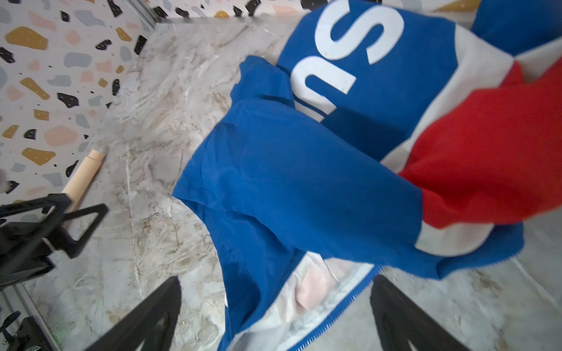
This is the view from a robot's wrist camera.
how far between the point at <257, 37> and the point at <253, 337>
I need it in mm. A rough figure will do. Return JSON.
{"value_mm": 495}

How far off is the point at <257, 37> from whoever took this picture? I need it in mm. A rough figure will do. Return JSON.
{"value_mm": 422}

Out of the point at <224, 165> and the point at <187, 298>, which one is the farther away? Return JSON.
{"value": "point at <187, 298>"}

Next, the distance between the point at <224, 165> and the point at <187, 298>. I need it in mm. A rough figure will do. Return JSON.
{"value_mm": 211}

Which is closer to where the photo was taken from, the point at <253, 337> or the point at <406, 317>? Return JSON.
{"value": "point at <406, 317>"}

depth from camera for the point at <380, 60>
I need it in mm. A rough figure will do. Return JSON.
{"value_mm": 244}

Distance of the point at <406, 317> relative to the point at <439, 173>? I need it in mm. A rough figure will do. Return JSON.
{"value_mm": 117}

